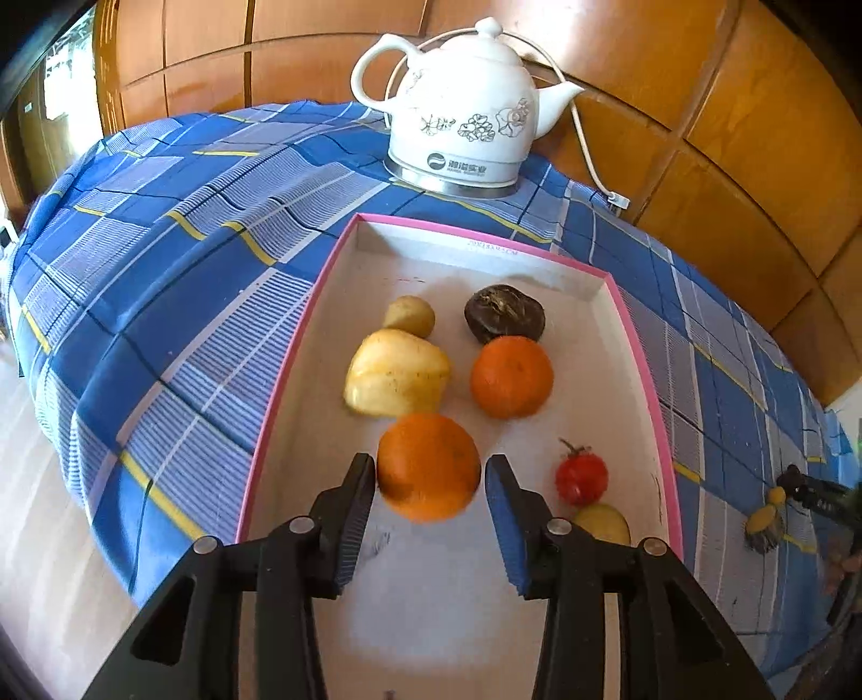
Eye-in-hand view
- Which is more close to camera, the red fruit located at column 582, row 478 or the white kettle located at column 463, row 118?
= red fruit
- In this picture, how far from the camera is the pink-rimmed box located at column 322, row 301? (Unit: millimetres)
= 159
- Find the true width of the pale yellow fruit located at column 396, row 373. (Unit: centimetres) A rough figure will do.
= 4
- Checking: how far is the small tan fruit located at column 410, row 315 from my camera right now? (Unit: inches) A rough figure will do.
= 6
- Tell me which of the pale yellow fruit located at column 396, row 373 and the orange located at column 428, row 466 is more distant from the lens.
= pale yellow fruit
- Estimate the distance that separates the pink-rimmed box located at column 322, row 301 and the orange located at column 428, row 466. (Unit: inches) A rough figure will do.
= 4
